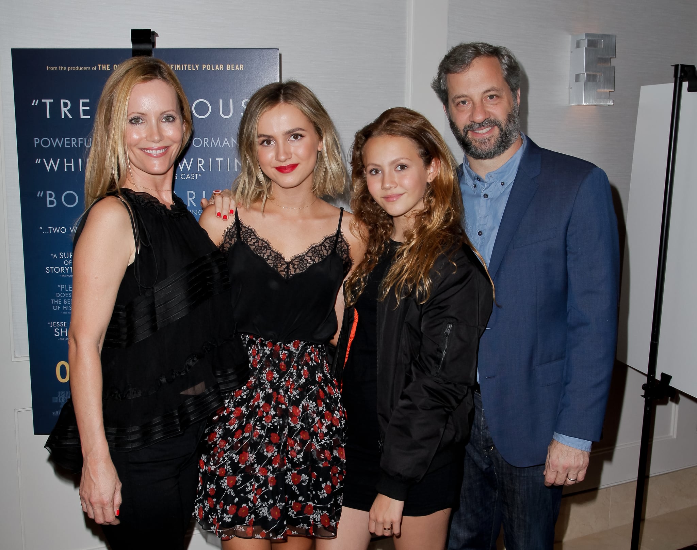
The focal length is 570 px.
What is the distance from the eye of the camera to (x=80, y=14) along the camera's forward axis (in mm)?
2322

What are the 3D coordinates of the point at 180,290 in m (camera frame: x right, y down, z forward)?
(-0.49, 0.05, 1.66)

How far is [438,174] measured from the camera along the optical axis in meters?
1.84

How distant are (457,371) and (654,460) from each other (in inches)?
107

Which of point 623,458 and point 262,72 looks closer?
point 262,72

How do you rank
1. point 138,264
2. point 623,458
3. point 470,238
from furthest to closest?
point 623,458 > point 470,238 > point 138,264

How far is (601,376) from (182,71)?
6.14 ft

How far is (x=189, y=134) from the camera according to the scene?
194 centimetres

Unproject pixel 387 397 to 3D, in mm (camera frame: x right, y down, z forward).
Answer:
(116, 370, 1706)

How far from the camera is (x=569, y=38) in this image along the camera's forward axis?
3094 mm

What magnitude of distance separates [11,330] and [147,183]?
3.75 ft

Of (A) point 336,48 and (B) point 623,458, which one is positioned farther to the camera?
(B) point 623,458

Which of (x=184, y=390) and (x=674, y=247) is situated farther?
(x=674, y=247)

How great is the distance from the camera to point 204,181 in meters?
2.34

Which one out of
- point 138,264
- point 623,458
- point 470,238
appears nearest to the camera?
point 138,264

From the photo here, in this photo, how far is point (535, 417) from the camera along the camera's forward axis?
188cm

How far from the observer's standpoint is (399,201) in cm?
178

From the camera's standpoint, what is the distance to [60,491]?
2.58 meters

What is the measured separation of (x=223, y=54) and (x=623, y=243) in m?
2.45

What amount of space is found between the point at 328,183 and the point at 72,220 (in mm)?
1026

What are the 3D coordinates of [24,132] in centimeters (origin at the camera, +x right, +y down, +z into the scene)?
(-124, -55, 217)

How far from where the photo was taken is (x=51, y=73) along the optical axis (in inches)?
83.8

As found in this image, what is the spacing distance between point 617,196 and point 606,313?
1783 millimetres
